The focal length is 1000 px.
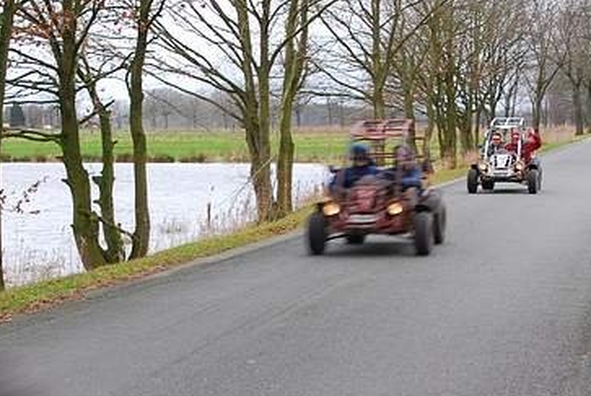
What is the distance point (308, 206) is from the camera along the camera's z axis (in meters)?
24.1

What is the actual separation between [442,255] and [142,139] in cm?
884

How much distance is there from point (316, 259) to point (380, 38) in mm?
17944

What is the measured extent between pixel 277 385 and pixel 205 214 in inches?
687

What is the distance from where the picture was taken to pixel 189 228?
74.2 ft

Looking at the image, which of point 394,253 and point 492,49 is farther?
point 492,49

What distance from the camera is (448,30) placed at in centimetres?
3458

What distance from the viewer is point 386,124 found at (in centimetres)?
1475

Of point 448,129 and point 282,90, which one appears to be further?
point 448,129

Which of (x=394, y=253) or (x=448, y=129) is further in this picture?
(x=448, y=129)

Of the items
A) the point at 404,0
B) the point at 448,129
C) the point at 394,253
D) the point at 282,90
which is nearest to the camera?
the point at 394,253

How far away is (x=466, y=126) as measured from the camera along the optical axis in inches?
1926

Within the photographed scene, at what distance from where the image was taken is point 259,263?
1285 cm

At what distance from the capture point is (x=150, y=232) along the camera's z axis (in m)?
20.8

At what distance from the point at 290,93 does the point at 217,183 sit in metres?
10.4

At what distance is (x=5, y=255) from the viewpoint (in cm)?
1855

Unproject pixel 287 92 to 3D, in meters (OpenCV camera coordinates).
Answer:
(-0.21, -2.60, 24.93)

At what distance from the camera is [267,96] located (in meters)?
23.6

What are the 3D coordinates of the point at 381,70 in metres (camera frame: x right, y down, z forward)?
(2.49, -3.66, 29.38)

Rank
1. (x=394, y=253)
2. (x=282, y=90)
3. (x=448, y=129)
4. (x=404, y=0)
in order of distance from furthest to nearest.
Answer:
(x=448, y=129) → (x=404, y=0) → (x=282, y=90) → (x=394, y=253)

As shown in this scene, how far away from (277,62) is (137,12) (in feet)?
30.5

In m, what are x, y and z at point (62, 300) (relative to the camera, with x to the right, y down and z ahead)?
(-2.39, 1.05, 10.18)

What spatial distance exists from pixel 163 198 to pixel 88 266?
41.1ft
